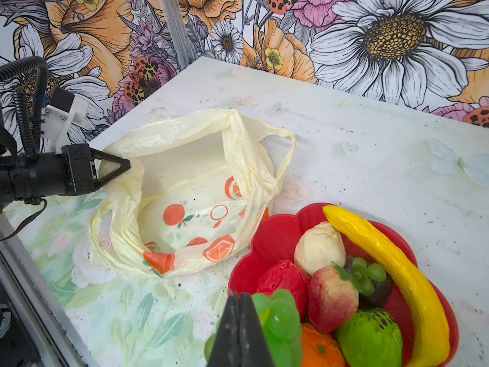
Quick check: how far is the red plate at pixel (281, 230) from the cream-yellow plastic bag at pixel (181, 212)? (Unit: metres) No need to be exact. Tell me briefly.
That's roughly 0.20 m.

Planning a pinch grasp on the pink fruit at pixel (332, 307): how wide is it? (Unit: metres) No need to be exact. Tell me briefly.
roughly 0.06 m

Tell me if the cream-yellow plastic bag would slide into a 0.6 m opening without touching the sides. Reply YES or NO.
YES.

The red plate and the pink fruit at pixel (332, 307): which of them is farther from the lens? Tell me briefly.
The red plate.

